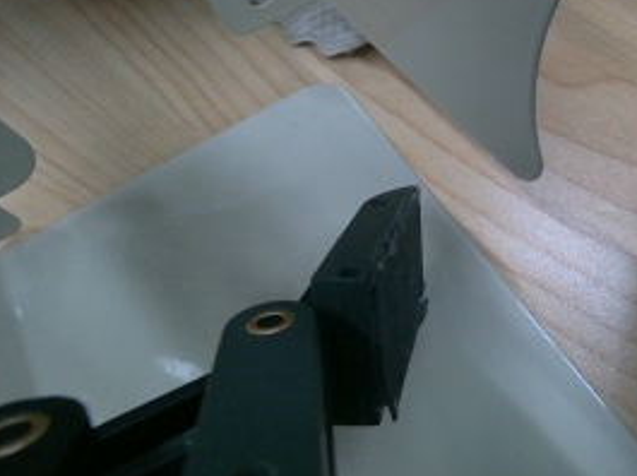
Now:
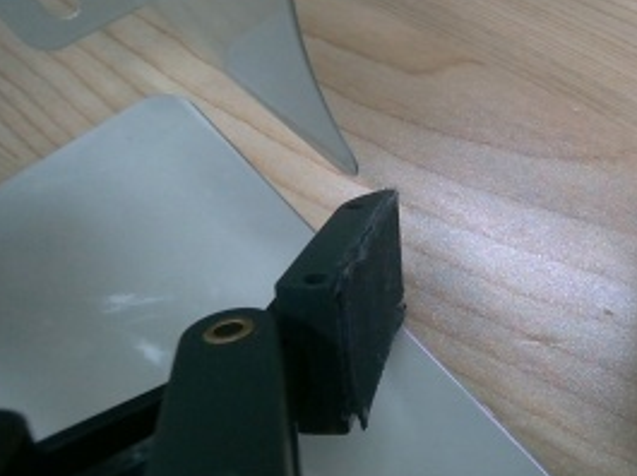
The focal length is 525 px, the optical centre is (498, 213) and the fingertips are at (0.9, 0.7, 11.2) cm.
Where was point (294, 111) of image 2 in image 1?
[455, 107]
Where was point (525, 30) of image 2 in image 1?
out of view
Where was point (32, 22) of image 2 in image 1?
[232, 7]
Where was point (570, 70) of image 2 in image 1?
out of view
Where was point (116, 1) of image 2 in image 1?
out of view
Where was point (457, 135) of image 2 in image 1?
[611, 155]
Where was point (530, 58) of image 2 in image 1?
out of view
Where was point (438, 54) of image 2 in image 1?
[589, 69]
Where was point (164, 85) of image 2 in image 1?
[325, 75]
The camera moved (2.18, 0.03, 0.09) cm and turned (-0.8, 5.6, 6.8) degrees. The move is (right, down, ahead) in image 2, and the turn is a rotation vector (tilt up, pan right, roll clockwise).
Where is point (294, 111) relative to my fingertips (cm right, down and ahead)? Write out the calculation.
In image 1: (455, 107)
Lens distortion: small
With the camera's turn undone = (455, 107) rotated by (0.8, -5.6, -6.8) degrees = (390, 107)
Shift in x = 390 − 294 = 96 px
Pixels from centre = 390 − 498 = -108 px
Depth = (focal length × move right − pixels from centre × move ahead) ÷ shift = (525 × 2.18 − (-108) × 0.09) ÷ 96 = (1144.5 − (-9.72)) ÷ 96 = 1154.22 ÷ 96 = 12.0 cm
Right of the camera = (x − centre x) × depth ÷ focal length = (294 − 498) × 12.0 ÷ 525 = -4.7 cm
Down from the camera = (y − centre y) × depth ÷ focal length = (111 − 213) × 12.0 ÷ 525 = -2.3 cm
Offset = (right, down, depth) − fingertips = (-4.7, -2.3, 12.0) − (0.9, 0.7, 11.2) = (-5.6, -3.0, 0.8) cm
Would closing now pinch that exact spot? no
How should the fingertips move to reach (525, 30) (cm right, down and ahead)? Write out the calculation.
In image 1: out of view, so can't triangulate
Depth ≈ 14.5 cm
Right of the camera = (x − centre x) × depth ÷ focal length = (525 − 498) × 14.5 ÷ 525 = 0.7 cm
Down from the camera = (y − centre y) × depth ÷ focal length = (30 − 213) × 14.5 ÷ 525 = -5.1 cm
Offset = (right, down, depth) − fingertips = (0.7, -5.1, 14.5) − (0.9, 0.7, 11.2) = (-0.2, -5.8, 3.3) cm
Would closing now pinch that exact spot? no
